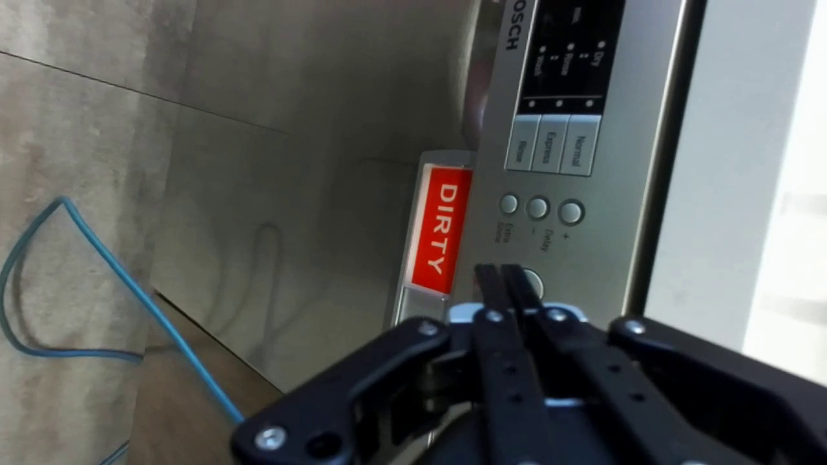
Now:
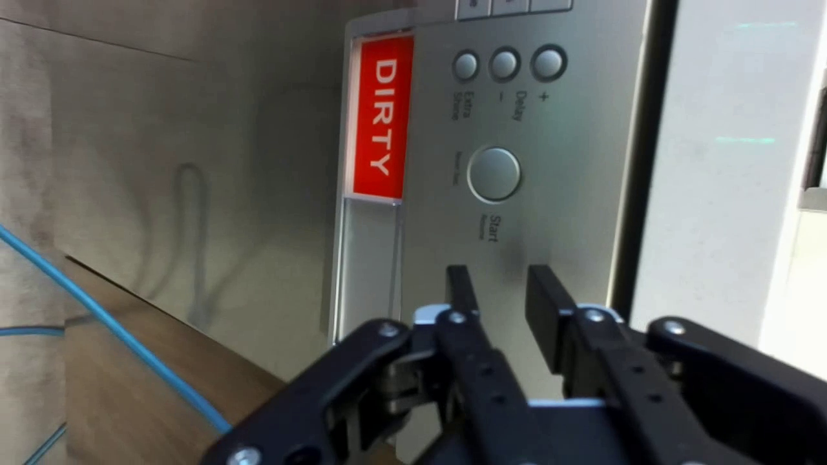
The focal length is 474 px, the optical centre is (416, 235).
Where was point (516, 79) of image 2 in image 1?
[546, 220]
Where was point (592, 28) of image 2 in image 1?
[605, 192]
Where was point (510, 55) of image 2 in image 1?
[543, 202]
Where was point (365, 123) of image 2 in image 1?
[427, 230]
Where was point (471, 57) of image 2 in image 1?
[514, 198]
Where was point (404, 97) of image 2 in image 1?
[460, 216]
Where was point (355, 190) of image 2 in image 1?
[413, 281]
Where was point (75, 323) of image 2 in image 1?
[153, 352]
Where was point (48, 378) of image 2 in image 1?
[119, 398]
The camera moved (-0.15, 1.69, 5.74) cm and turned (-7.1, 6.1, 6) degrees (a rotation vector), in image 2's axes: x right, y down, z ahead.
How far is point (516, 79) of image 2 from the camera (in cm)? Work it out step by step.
Match in image 1: (546, 220)
Lens distortion: small
Corrected for the turn = (546, 220) rotated by (7.1, -6.1, -6) degrees = (489, 151)
Parallax in y = 151 - 79 = 72 px
Pixels from centre = 151 - 235 = -84 px
Depth = (focal length × move down - pixels from centre × move ahead) / parallax = (474 × 1.69 - (-84) × 5.74) / 72 = (801.06 - (-482.16)) / 72 = 1283.22 / 72 = 17.8 cm
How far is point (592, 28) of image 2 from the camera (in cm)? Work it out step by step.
Match in image 1: (605, 192)
Lens distortion: small
Corrected for the turn = (605, 192) rotated by (7.1, -6.1, -6) degrees = (544, 118)
Parallax in y = 118 - 28 = 90 px
Pixels from centre = 118 - 235 = -117 px
Depth = (focal length × move down - pixels from centre × move ahead) / parallax = (474 × 1.69 - (-117) × 5.74) / 90 = (801.06 - (-671.58)) / 90 = 1472.64 / 90 = 16.4 cm
